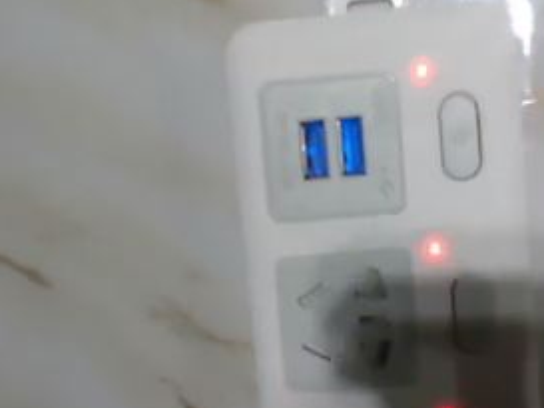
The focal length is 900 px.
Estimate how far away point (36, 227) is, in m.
0.255
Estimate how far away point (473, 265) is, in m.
0.217
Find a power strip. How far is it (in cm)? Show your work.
Pixel: (379, 84)
Edges: (248, 250), (524, 225)
Size in the image = √((524 − 248)² + (250 − 225)²) = 277 px
True size ≈ 6.7 cm
Distance from the camera = focal length × true size / size in the image = 900 × 6.7 / 277 = 21.8 cm
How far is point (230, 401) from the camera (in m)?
0.256
